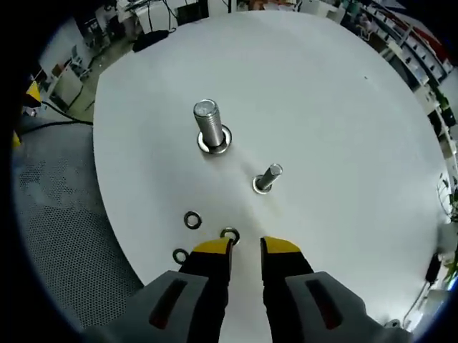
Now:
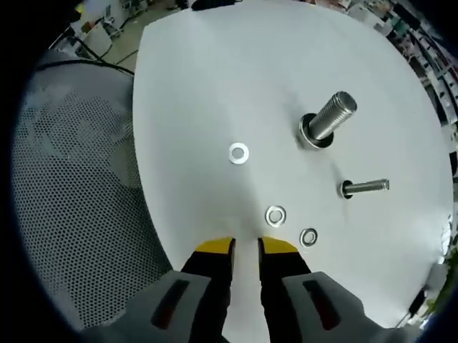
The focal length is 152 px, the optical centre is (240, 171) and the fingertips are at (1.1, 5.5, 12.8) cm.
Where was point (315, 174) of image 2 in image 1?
[224, 177]
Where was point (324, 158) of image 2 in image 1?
[232, 161]
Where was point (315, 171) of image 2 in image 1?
[224, 174]
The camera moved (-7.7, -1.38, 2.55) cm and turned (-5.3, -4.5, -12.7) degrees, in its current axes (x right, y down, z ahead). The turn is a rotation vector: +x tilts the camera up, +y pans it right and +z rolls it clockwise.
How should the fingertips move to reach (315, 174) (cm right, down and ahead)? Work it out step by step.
Match in image 1: (224, 177)
Lens distortion: too large to triangulate
Estimated depth ≈ 13.6 cm
Right of the camera ≈ 7.3 cm
Down from the camera ≈ 0.3 cm
From the fingertips = (right, down, depth) - fingertips = (7.3, 0.3, 13.6) - (1.1, 5.5, 12.8) = (6.2, -5.2, 0.8) cm
Between the fingers? no
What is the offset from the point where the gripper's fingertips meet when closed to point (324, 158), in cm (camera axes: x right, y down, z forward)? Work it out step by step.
Match in image 1: (232, 161)
Lens distortion: too large to triangulate
Estimated depth ≈ 13.9 cm
Right of the camera ≈ 8.6 cm
Down from the camera ≈ -1.3 cm
From the fingertips = (right, down, depth) - fingertips = (8.6, -1.3, 13.9) - (1.1, 5.5, 12.8) = (7.5, -6.8, 1.1) cm
Between the fingers? no
